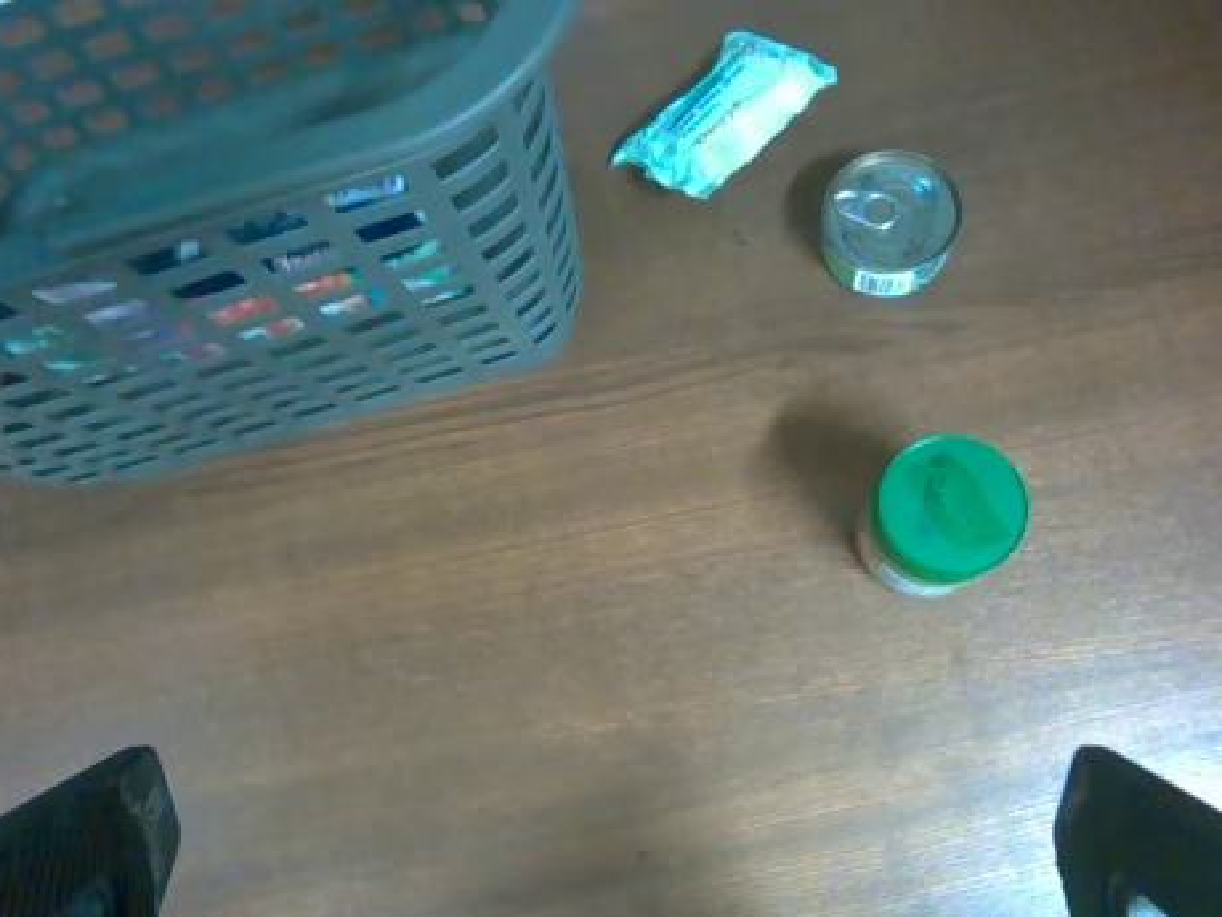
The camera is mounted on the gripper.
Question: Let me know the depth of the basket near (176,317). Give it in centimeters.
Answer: 32.2

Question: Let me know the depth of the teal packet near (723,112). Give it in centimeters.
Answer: 50.3

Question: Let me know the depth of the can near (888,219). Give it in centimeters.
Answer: 47.8

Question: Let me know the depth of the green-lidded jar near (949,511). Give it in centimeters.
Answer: 38.5

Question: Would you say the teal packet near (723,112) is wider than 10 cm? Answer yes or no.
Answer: no

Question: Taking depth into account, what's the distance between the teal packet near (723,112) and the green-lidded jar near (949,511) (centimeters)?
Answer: 27.1

